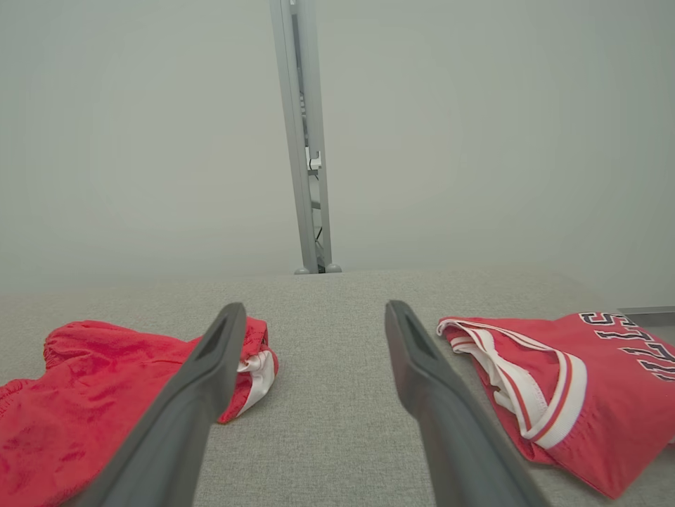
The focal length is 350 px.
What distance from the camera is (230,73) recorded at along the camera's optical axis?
26.01 inches

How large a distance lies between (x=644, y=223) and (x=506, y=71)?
1.545 ft

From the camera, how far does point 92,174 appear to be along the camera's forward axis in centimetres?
72.2

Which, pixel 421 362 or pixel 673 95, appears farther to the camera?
pixel 673 95

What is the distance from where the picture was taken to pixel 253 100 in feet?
2.243

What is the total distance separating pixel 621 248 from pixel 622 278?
8.4 cm

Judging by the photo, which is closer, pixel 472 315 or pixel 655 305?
pixel 472 315

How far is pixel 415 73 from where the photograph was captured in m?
0.678

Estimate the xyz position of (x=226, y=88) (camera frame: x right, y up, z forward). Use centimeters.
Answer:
(-21.7, 32.3, 67.1)

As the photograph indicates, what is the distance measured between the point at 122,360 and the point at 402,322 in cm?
31.4

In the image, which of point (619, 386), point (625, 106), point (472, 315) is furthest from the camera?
point (625, 106)

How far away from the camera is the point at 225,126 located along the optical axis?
27.55 inches

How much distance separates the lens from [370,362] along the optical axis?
0.337 meters

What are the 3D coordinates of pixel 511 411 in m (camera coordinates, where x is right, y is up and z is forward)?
(0.131, -0.120, 0.273)

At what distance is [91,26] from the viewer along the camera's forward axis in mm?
609

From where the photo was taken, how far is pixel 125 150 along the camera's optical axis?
2.318 ft

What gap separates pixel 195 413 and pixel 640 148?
3.145 feet

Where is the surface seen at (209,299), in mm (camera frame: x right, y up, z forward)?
(-176, -64, 468)

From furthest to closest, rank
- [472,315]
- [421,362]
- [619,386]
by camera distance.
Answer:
[472,315] → [619,386] → [421,362]

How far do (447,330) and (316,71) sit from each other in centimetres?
55.3

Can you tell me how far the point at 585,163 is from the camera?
0.750 meters

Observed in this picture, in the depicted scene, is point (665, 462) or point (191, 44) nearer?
point (665, 462)

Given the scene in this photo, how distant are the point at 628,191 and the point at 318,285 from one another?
2.383 ft
